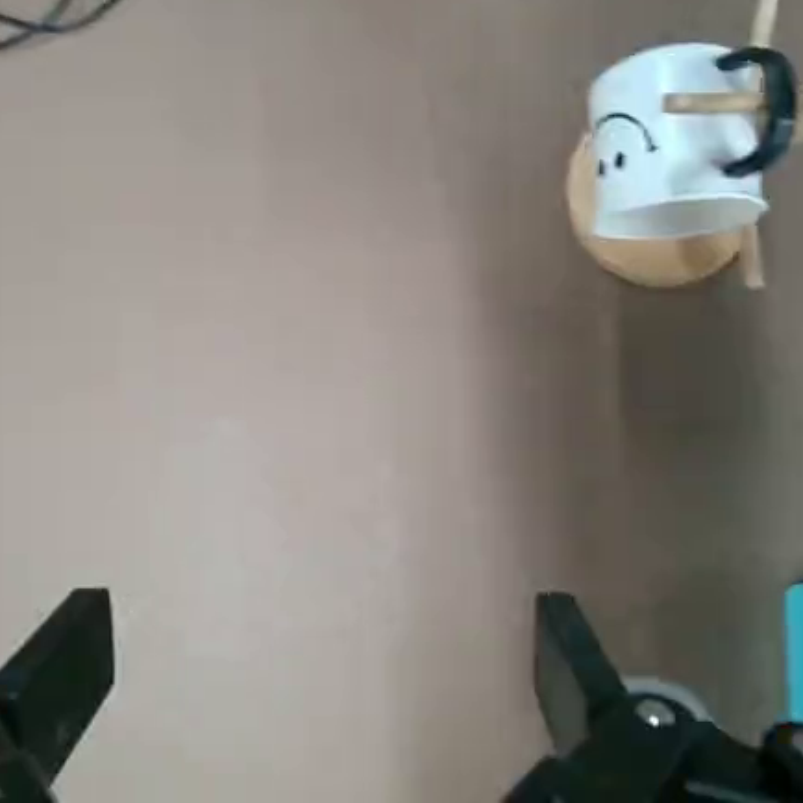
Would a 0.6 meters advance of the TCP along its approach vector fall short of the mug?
No.
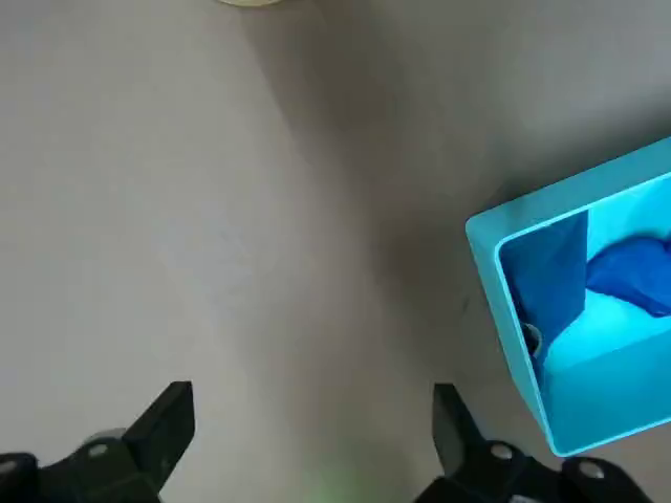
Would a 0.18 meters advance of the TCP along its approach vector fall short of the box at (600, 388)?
Yes.
